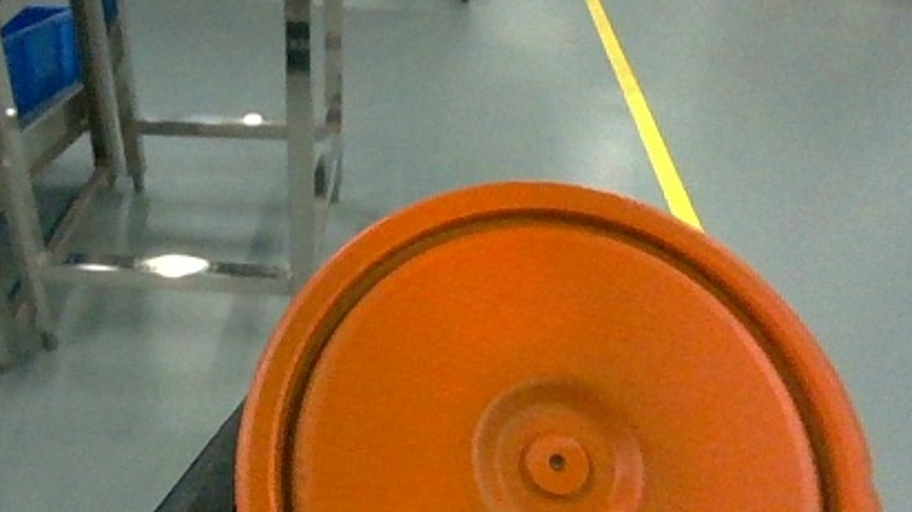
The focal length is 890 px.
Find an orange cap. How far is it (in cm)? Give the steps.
Location: (556, 455)
Edges: (240, 453), (866, 453)
Span in pixels = 866 - 240 = 626 px
Real span ≈ 4.7 cm
Depth = focal length * real span / span in pixels = 890 * 4.7 / 626 = 6.7 cm
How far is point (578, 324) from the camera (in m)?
0.07
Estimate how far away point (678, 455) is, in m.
0.07
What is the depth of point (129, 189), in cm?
210.6
